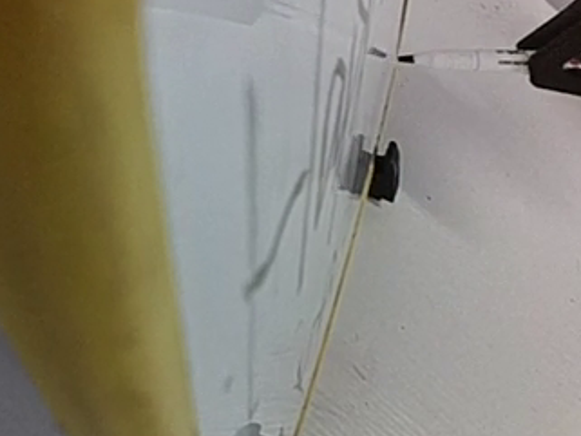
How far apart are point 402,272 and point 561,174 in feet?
0.68

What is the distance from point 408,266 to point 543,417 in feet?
0.35

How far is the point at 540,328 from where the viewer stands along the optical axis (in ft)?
1.07

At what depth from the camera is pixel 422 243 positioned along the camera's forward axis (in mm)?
315

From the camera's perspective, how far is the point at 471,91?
0.43m

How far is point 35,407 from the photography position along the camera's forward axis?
187 mm

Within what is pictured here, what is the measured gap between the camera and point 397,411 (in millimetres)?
253

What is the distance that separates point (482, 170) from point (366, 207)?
0.11 meters

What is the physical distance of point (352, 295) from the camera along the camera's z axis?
10.82 inches

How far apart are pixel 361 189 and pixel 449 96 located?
0.14m

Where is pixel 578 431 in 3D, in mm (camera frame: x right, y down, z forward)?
(160, 112, 299)

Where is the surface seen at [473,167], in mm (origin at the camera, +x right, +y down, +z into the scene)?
(115, -32, 375)

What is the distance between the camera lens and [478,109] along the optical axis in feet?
1.38

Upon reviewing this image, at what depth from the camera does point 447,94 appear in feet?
1.34

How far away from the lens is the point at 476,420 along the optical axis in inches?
10.65

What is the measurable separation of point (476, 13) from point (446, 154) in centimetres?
21.7

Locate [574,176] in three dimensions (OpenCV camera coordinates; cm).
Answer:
(21.8, -3.3, 44.0)
